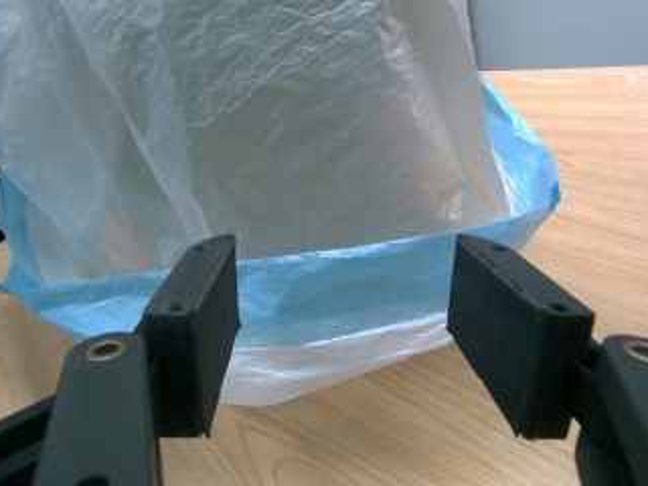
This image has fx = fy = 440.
- I'd like the distance from the camera to the spot at (525, 47).
- 1.709 metres.
- Estimate depth: the spot at (195, 462).
- 0.195 metres.
- Does the spot at (223, 264) appear deeper in the image than the spot at (318, 363)? Yes or no?
- No.
- For this image, determine the depth of the spot at (282, 428).
- 0.198 metres.
- depth of the spot at (183, 325)
- 0.073 metres.
